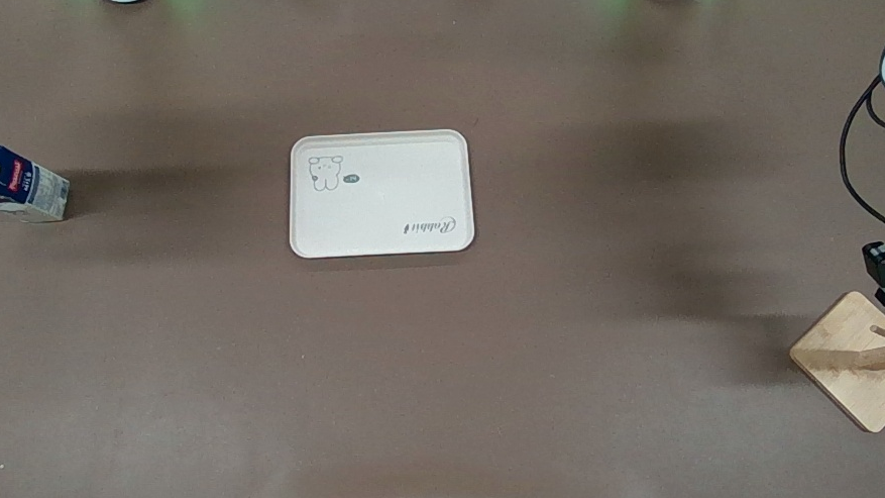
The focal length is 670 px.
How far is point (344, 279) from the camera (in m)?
1.085
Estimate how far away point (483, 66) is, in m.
1.222
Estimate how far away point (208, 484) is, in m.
0.980
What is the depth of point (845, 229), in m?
1.101
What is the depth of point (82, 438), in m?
1.012
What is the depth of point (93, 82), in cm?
122.6
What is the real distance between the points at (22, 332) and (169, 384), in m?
0.258
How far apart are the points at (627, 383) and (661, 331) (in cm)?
10.1
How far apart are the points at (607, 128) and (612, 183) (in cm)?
10.6
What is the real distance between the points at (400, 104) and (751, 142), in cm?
61.6
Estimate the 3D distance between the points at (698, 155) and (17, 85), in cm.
122.8
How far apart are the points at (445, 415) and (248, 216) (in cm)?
45.7
